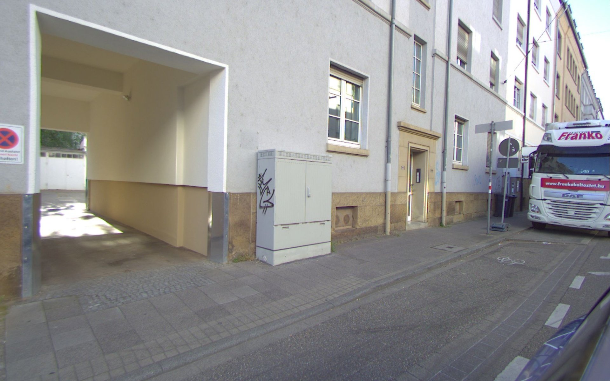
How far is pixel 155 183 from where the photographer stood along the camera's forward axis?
23.8 ft

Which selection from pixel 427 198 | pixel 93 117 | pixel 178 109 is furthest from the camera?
pixel 93 117

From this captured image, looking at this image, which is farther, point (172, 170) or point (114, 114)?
point (114, 114)

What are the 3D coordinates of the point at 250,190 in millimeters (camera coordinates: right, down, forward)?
(-873, 54, 5479)

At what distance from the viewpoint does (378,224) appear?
26.7ft

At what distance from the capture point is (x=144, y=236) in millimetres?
7046

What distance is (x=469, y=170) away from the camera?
41.0ft

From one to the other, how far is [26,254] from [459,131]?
13.1 metres

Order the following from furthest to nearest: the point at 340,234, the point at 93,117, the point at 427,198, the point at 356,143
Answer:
the point at 93,117, the point at 427,198, the point at 356,143, the point at 340,234

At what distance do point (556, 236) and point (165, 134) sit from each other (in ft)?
37.3

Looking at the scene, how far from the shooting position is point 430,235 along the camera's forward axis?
831 cm

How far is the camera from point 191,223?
6.16 metres

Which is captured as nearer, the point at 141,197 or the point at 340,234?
the point at 340,234

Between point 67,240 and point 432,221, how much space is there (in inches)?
388

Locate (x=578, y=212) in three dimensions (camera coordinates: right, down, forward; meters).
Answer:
(8.78, 0.80, 9.98)

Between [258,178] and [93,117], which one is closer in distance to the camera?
[258,178]

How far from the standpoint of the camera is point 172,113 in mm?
6304

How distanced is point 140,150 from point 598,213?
43.6ft

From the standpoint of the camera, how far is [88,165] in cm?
1250

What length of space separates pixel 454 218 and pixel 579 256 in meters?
4.65

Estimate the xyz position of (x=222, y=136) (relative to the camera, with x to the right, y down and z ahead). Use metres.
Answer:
(-1.28, -0.79, 5.12)

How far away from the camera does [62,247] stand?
19.2ft

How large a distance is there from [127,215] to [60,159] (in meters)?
20.3
